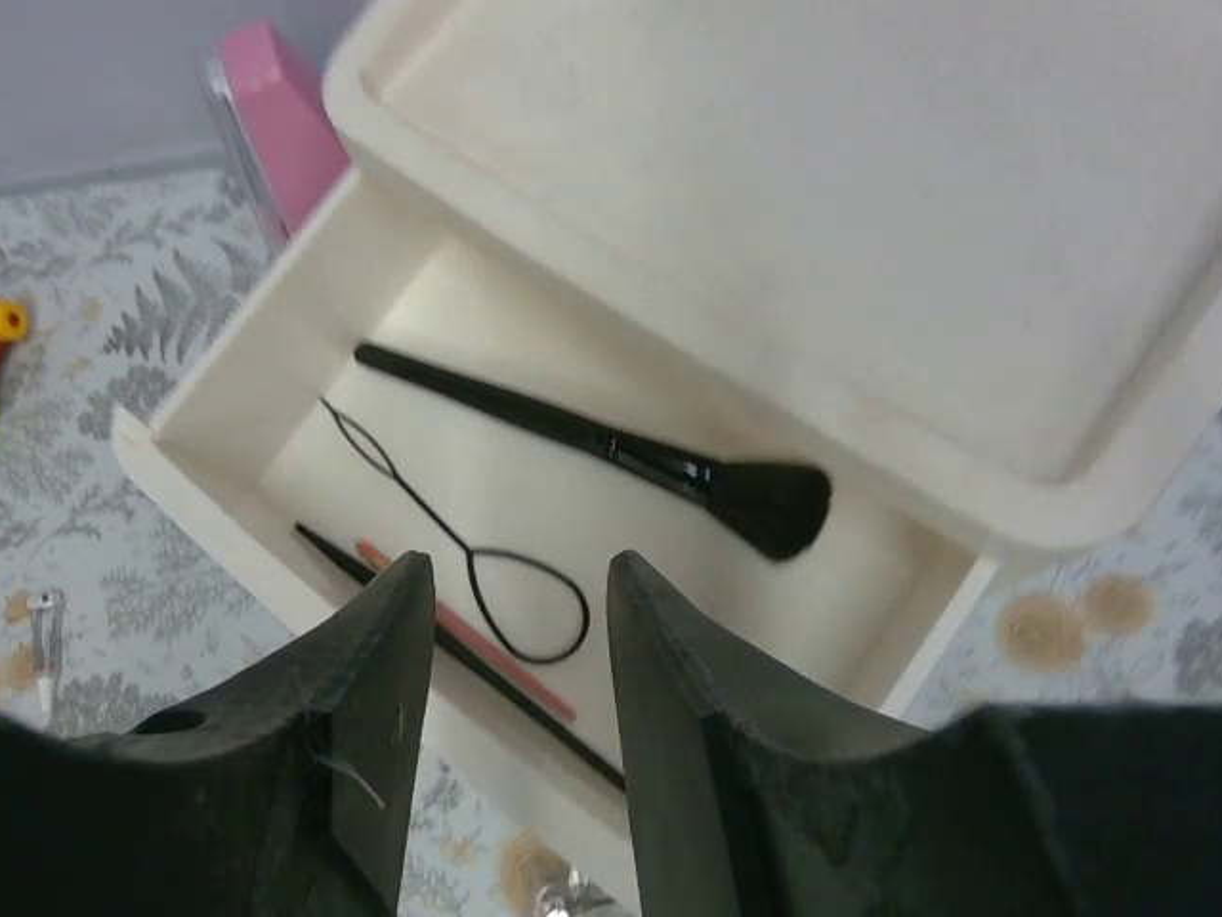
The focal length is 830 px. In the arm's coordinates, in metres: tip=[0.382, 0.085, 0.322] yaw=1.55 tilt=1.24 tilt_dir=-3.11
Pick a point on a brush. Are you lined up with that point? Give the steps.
Brush: at (766, 497)
Spot straight below the gripper: (568, 632)
Error right in the picture: about 0.061 m
Error up in the picture: about 0.053 m
Picture right, in the arm's axes = (cos(yaw), sin(yaw)) = (cos(1.55), sin(1.55)) = (0.021, 1.000)
Picture up, in the arm's axes = (-sin(yaw), cos(yaw)) = (-1.000, 0.021)
Move = error right * picture right + error up * picture up = 0.061 * (0.021, 1.000) + 0.053 * (-1.000, 0.021) = (-0.052, 0.062) m
Goal = tip + move = (0.382, 0.085) + (-0.052, 0.062) = (0.330, 0.147) m
Distance to move = sqrt((-0.052)^2 + 0.062^2) = 0.081 m
Lined up (within 0.02 m)? 0.081 >= 0.02, so no
